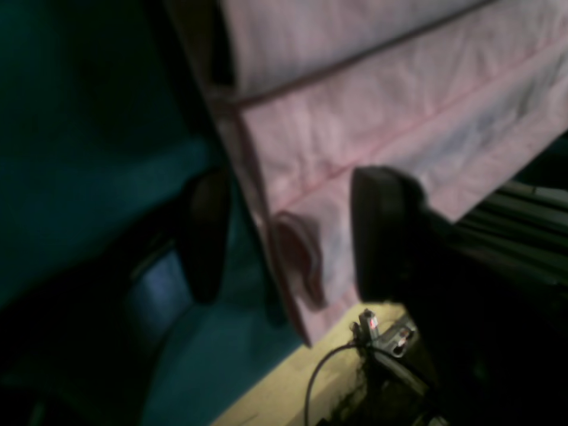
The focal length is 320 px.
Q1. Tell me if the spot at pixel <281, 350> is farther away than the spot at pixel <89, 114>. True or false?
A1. True

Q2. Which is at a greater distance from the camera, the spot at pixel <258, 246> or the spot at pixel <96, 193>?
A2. The spot at pixel <258, 246>

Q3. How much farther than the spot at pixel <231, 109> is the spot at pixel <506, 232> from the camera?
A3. 22.9 centimetres

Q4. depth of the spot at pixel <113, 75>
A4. 9.1 centimetres

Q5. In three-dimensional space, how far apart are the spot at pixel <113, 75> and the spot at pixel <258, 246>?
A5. 7.8 centimetres

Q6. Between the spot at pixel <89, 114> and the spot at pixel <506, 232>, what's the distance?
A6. 38.9 centimetres

